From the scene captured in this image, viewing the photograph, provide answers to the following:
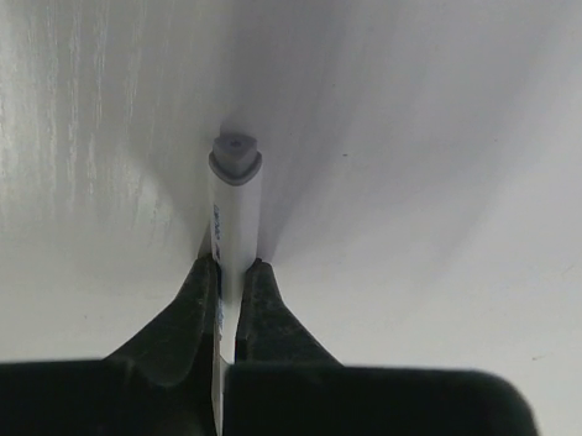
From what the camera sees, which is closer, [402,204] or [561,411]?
[402,204]

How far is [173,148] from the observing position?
11.1 centimetres

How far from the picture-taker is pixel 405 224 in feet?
0.472

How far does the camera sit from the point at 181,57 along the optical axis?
9.5 cm

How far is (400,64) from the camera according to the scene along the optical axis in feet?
0.343

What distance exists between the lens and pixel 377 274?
16.0 cm

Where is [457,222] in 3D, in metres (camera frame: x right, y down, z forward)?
(0.049, 0.001, 0.147)

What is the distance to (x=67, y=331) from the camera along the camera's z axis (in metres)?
0.159

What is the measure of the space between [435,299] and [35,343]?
0.465 ft

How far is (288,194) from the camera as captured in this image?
127 millimetres

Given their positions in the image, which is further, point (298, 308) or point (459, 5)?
point (298, 308)

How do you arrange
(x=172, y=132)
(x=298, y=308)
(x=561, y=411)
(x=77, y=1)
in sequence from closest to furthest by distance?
1. (x=77, y=1)
2. (x=172, y=132)
3. (x=298, y=308)
4. (x=561, y=411)

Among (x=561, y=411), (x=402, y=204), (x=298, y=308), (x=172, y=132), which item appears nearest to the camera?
(x=172, y=132)

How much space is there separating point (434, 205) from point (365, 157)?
0.030 meters

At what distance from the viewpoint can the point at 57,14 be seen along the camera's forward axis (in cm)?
8.5

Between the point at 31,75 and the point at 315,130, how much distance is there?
0.203 ft

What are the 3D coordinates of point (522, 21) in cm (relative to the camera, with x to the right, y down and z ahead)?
(4.7, -4.0, 10.2)

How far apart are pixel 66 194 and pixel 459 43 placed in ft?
0.317

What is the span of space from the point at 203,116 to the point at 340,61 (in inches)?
1.25

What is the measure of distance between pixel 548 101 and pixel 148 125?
0.094 meters

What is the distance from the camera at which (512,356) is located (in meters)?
0.222

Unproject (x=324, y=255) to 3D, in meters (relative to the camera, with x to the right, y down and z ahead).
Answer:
(0.010, 0.011, 0.148)

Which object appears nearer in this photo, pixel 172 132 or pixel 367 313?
pixel 172 132
